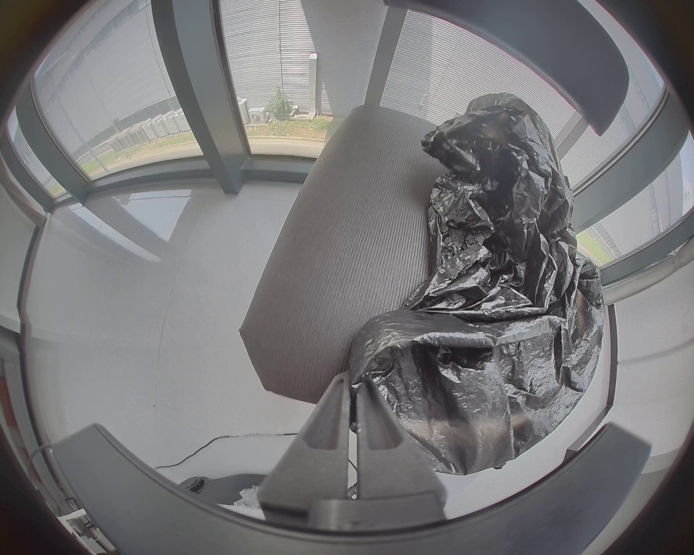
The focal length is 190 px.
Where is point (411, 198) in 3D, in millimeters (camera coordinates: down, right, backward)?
(-69, 56, -149)

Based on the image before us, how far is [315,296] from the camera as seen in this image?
0.378 ft

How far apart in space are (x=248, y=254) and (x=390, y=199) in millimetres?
549

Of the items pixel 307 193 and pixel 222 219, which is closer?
pixel 307 193

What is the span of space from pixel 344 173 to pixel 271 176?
641 mm

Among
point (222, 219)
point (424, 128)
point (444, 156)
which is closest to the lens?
point (444, 156)

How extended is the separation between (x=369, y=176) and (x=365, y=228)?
0.186 ft

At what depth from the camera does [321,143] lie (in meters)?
0.59

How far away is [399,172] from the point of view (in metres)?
0.16

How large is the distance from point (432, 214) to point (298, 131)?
25.82 inches

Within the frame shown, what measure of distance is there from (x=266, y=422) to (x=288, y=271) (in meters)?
0.55

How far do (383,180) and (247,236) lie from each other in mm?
569

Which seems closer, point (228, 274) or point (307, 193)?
point (307, 193)

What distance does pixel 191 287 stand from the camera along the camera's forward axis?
1.646ft

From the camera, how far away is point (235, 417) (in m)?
0.41

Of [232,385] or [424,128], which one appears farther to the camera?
[232,385]

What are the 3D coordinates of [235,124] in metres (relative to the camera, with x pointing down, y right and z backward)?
(-0.503, -0.362, -0.446)

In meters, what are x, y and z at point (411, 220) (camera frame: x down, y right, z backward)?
(-0.046, 0.052, -0.142)

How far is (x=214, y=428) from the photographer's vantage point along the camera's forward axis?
0.39 meters

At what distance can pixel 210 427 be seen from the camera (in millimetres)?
385

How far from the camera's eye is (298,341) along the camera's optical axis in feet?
0.35

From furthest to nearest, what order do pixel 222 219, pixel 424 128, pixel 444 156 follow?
pixel 222 219
pixel 424 128
pixel 444 156

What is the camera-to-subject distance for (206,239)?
0.56 m
